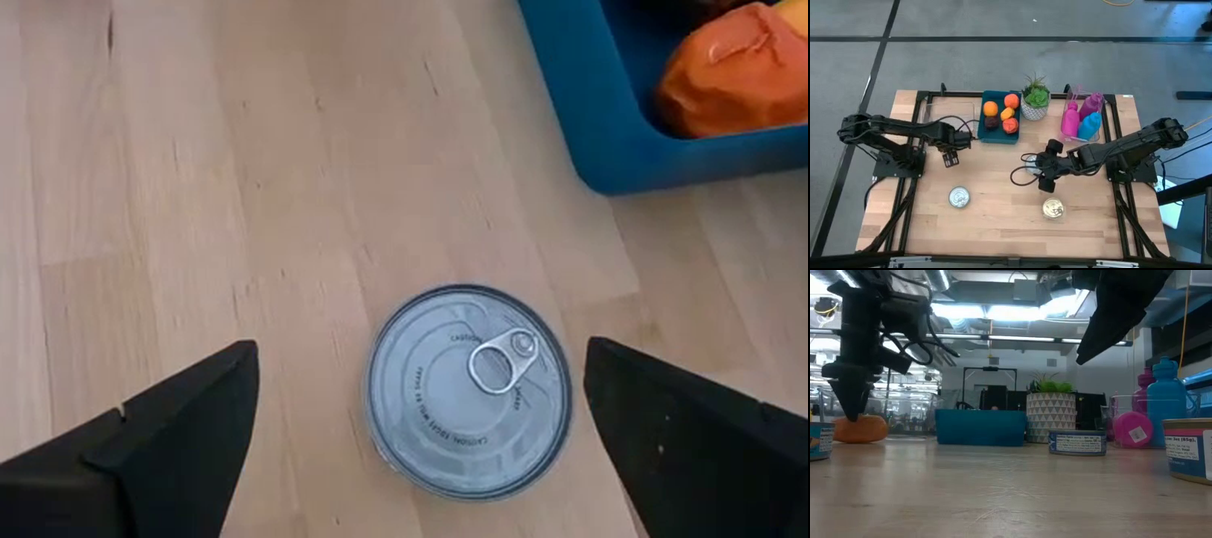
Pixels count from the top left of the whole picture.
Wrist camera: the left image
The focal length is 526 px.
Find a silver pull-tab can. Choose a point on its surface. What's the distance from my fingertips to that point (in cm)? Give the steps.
Where the fingertips would meet: at (427, 363), depth ≈ 10.9 cm
Silver pull-tab can: at (471, 386), depth ≈ 21.2 cm
Ahead = object depth - fingertip depth = 21.2 - 10.9 = 10.3 cm
Right of the fingertips ≈ 2.8 cm
Down from the fingertips ≈ 2.7 cm
Distance = sqrt(ahead^2 + right^2 + down^2) = sqrt(10.3^2 + 2.8^2 + 2.7^2) = 11.0 cm
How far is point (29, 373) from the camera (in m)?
0.224
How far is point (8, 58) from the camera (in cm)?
26.8
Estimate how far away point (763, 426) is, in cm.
6.7
